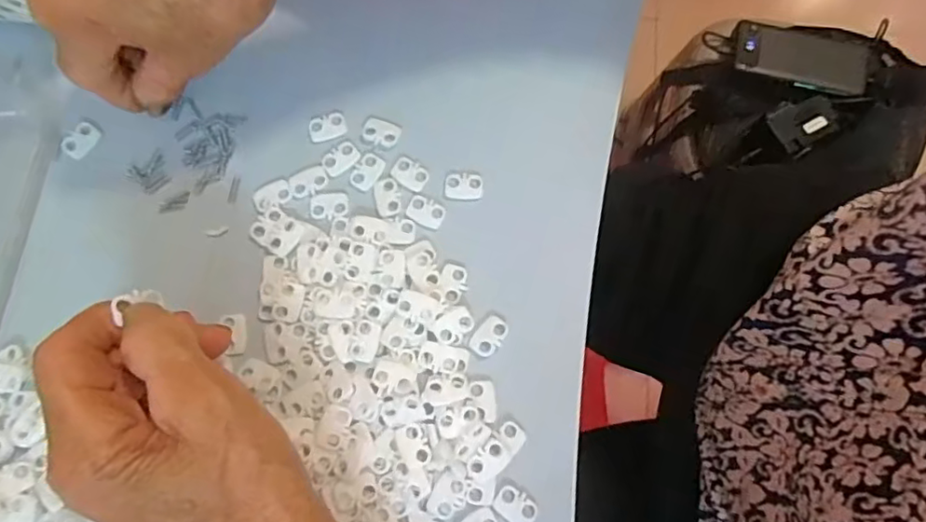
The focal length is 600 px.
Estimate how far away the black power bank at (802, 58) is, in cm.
69.8
